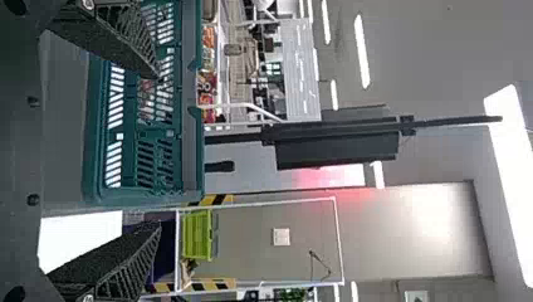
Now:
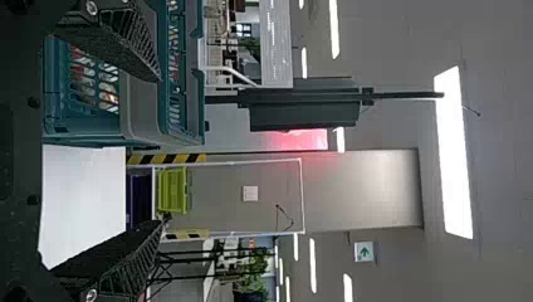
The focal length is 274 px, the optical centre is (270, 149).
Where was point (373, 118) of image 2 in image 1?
[417, 149]
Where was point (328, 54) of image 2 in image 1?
[358, 85]
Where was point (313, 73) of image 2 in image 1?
[343, 104]
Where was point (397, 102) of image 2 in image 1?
[441, 129]
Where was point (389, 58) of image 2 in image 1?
[425, 83]
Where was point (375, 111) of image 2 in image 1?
[418, 141]
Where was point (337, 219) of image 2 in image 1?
[382, 267]
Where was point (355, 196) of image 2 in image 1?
[401, 239]
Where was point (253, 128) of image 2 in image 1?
[280, 167]
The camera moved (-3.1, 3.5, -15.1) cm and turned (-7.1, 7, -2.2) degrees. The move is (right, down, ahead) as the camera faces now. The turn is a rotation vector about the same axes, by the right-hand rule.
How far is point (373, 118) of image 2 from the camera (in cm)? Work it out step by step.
In image 1: (417, 149)
Lens distortion: small
Without the rotation = (417, 149) rotated by (7.1, -7, 2.2) degrees = (378, 121)
Parallax in x = 378 - 373 = 5 px, too small to triangulate
Depth by eye: about 334.0 cm
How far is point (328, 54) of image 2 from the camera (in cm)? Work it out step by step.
In image 1: (358, 85)
Lens distortion: small
Without the rotation = (358, 85) rotated by (7.1, -7, 2.2) degrees = (328, 53)
Parallax in y = 53 - 54 = -1 px, too small to triangulate
Depth by eye: about 504.2 cm
